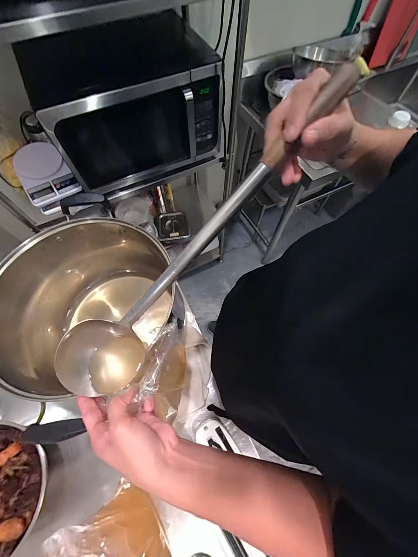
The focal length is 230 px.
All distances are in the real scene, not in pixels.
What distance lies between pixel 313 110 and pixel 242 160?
121.3 cm

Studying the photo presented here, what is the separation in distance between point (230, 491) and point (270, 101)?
1275 mm

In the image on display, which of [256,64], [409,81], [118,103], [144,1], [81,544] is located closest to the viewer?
[81,544]

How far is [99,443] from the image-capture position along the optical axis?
0.798 feet

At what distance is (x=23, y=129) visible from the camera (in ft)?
2.35

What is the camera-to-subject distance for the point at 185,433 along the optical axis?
51.0cm

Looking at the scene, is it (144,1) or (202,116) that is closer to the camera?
(144,1)

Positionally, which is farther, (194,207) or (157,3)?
(194,207)

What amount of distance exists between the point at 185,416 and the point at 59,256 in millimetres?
461

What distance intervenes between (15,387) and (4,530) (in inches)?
10.26

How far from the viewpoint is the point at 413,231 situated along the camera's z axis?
319mm

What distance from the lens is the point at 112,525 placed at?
39.6cm

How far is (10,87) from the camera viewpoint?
625 mm

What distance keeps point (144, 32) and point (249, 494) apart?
840mm

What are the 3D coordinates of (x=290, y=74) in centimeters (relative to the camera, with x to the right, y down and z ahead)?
(34.1, -84.7, 94.2)

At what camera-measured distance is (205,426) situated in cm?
48.5

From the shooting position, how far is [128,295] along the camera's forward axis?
2.216 ft

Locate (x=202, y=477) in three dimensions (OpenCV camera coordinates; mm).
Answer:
(-7, 203, 231)

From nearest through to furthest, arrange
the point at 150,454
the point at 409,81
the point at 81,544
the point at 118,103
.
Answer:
1. the point at 150,454
2. the point at 81,544
3. the point at 118,103
4. the point at 409,81

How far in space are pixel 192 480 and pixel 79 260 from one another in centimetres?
50.1

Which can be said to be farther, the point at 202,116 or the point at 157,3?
the point at 202,116

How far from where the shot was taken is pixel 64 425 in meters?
0.30

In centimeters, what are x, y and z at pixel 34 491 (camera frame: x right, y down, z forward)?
(-32.1, 39.2, 41.7)
